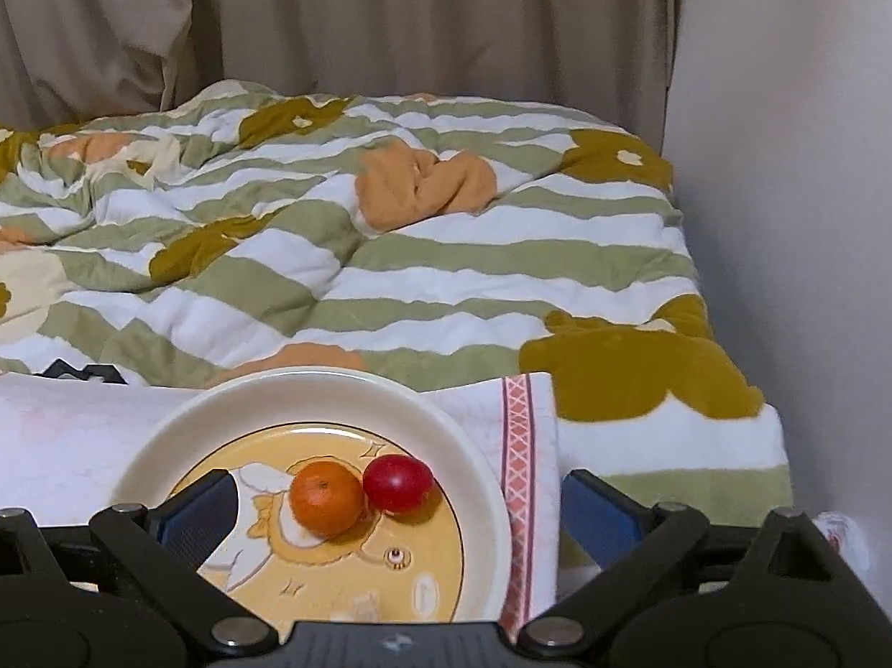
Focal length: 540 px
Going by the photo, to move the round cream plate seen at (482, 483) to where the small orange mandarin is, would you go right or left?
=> left
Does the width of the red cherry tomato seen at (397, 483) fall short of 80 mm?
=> yep
